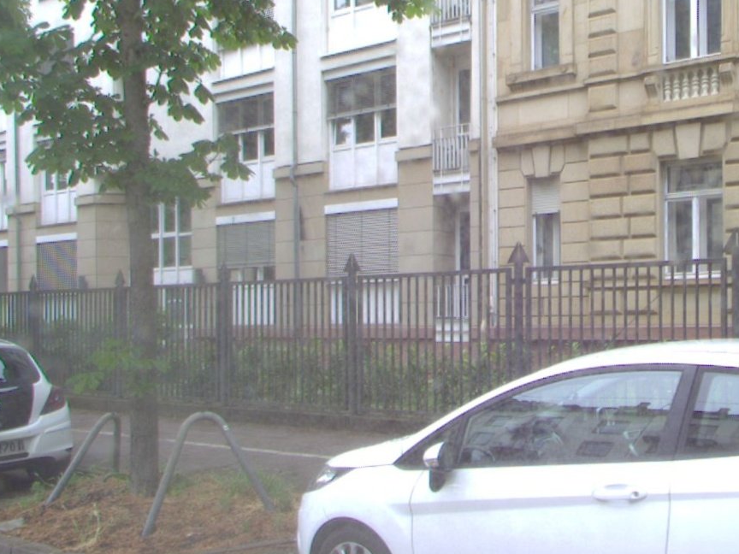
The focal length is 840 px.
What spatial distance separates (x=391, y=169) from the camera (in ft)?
61.8

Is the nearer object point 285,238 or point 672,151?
point 672,151

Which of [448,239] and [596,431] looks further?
[448,239]

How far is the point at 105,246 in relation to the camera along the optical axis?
25758 mm

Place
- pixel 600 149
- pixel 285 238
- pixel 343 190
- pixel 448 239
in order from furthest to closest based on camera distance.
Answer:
pixel 285 238, pixel 343 190, pixel 448 239, pixel 600 149

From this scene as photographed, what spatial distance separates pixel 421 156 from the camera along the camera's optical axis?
1792 cm

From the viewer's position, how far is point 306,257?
2019 cm

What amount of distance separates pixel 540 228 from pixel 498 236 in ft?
2.79

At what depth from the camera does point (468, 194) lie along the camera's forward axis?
17.7 meters

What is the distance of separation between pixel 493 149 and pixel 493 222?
143cm

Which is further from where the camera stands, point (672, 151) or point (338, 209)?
point (338, 209)

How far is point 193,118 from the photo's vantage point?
23.5 feet

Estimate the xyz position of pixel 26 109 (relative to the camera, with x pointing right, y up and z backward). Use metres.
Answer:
(-2.54, 1.21, -7.05)

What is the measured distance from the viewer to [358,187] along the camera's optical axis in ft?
63.1

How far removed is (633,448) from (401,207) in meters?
13.8

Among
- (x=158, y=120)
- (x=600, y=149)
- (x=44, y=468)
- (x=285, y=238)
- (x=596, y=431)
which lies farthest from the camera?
(x=285, y=238)

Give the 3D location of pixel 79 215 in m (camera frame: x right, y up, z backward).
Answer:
(-8.27, 1.67, -26.74)

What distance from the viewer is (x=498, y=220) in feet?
54.9

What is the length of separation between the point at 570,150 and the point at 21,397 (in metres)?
10.5

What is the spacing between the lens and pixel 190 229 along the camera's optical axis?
1031 inches

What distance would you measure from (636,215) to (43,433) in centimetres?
1000

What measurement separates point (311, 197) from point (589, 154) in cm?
728

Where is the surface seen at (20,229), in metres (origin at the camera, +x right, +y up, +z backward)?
(-10.53, 1.36, -28.50)
